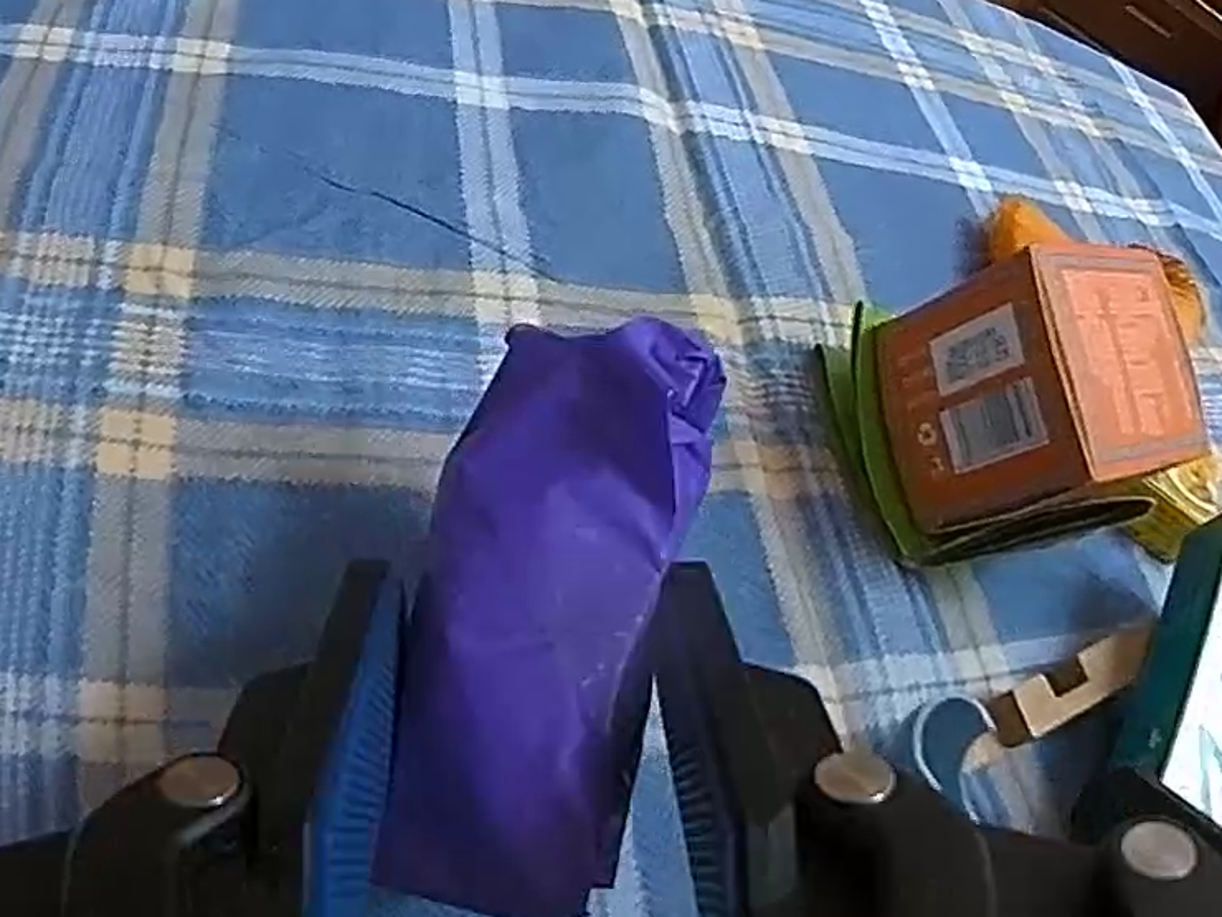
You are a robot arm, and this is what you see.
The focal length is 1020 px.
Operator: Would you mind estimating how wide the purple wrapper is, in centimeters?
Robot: About 2.5 cm
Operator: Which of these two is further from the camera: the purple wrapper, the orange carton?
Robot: The orange carton
